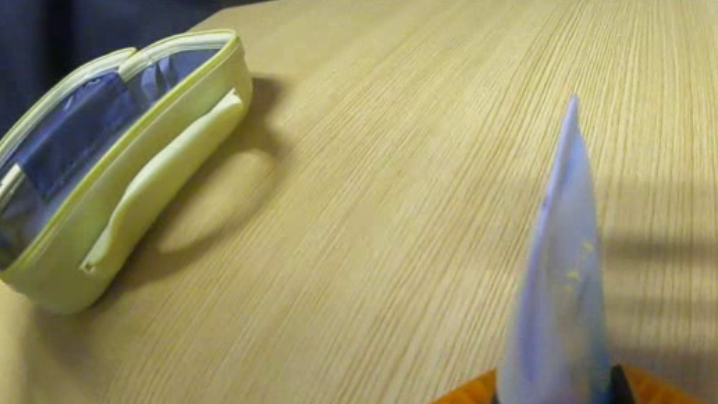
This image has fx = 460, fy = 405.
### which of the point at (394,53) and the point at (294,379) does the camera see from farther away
The point at (394,53)

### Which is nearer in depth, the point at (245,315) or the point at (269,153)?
The point at (245,315)

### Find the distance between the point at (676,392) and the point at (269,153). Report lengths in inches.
Approximately 12.2 inches

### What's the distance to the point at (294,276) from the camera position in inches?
Approximately 9.7 inches

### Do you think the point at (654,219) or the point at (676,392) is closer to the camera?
The point at (676,392)

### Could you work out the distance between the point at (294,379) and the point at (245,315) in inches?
Approximately 2.2 inches

